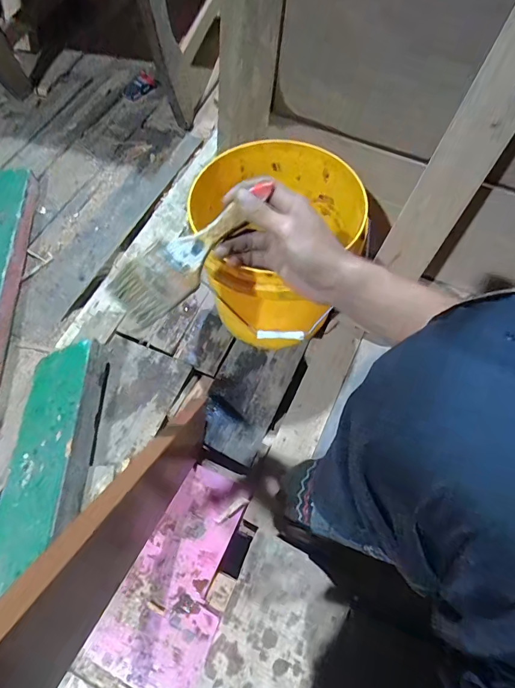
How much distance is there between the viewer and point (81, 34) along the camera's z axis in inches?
52.10

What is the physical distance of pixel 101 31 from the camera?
4.265ft

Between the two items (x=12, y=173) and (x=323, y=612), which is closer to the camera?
(x=323, y=612)

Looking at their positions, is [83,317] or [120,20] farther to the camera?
[120,20]

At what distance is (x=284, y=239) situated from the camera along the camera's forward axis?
1.265ft

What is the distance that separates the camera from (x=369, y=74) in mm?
670

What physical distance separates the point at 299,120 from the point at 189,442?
0.624m

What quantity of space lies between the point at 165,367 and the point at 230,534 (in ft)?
1.033

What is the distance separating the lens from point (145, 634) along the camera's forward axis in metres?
0.563

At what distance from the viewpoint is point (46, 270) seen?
0.875 meters

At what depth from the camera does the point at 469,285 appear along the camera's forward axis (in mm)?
767

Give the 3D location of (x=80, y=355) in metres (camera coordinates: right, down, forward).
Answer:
(-0.298, 0.019, 0.683)

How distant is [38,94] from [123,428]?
103.9 cm

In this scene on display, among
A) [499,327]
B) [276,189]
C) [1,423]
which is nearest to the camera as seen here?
[499,327]

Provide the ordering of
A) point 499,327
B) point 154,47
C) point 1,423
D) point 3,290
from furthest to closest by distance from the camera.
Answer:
point 154,47 → point 3,290 → point 1,423 → point 499,327

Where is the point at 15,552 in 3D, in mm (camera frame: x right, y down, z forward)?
(-327, 282, 550)

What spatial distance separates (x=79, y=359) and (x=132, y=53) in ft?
3.858

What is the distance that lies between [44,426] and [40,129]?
858mm

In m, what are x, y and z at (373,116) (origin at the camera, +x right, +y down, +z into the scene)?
(0.225, -0.438, 0.783)

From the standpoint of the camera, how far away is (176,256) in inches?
16.48

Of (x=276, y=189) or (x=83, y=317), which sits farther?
(x=83, y=317)

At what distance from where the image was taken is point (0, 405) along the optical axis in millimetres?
732

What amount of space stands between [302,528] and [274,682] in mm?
190
